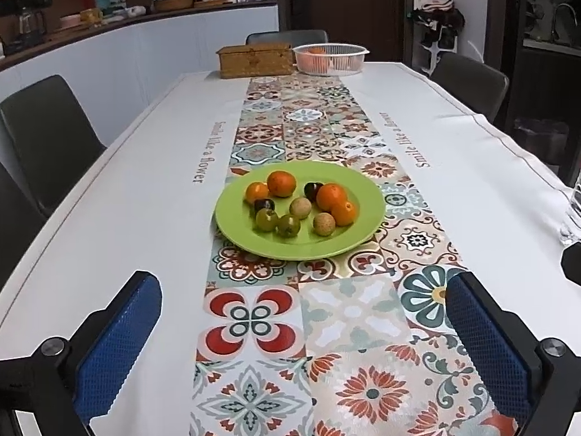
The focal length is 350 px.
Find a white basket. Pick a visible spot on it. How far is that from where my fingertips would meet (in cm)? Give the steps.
Where the fingertips would meet: pixel (302, 266), depth: about 13.1 cm
White basket: pixel (336, 58), depth: about 109.0 cm
Forward = object depth - fingertip depth = 109.0 - 13.1 = 95.9 cm
Right of the fingertips: about 11.0 cm
Down from the fingertips: about -42.0 cm
Straight-line distance = sqrt(forward^2 + right^2 + down^2) = sqrt(95.9^2 + 11.0^2 + (-42.0)^2) = 105.3 cm
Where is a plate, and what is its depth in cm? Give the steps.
Location: (233, 214)
Edge pixels: (214, 210), (384, 210)
Size in the image = 384 - 214 = 170 px
True size: about 21.5 cm
Distance = focal length * true size / size in the image = 350 * 21.5 / 170 = 44.3 cm
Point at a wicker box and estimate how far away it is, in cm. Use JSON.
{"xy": [239, 61], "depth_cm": 112.3}
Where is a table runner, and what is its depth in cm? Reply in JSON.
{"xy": [340, 399], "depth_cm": 23.5}
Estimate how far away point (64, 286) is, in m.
0.33
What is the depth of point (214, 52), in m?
1.98
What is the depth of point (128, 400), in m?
0.22
